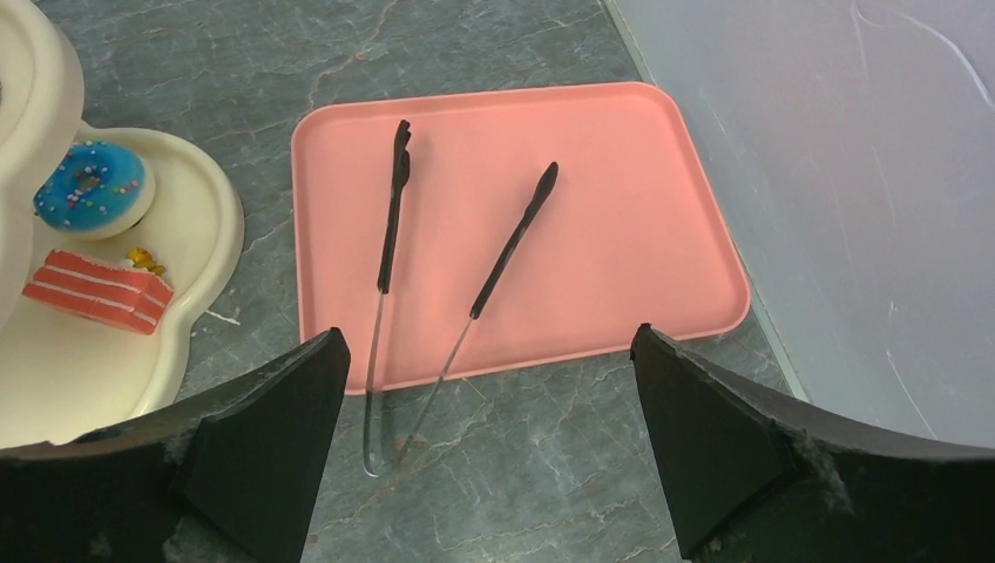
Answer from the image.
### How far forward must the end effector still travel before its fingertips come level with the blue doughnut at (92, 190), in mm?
164

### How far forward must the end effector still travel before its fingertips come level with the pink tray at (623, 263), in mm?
162

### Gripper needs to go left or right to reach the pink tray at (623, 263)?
right

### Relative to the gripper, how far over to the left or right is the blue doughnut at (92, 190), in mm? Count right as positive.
-253

